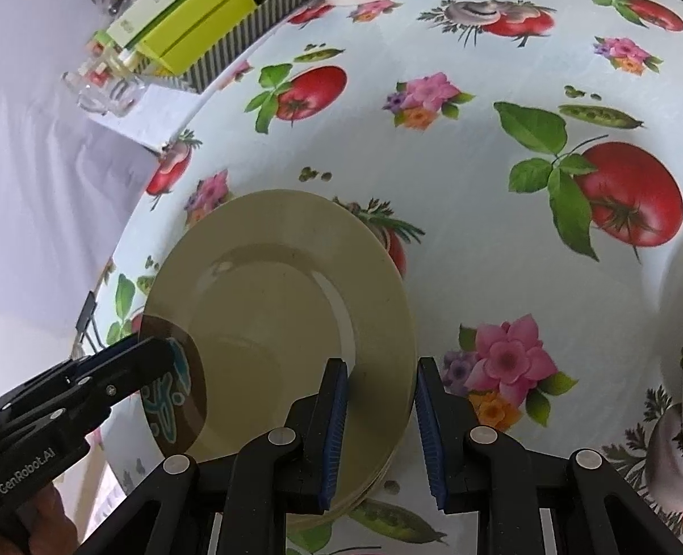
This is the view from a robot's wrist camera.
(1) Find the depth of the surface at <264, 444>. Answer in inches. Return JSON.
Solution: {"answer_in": 2.9}
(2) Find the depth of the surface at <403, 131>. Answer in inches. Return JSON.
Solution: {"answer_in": 8.1}
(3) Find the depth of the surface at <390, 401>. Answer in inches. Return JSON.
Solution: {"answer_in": 4.4}
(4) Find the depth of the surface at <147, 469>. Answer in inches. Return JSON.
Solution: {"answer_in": 8.1}
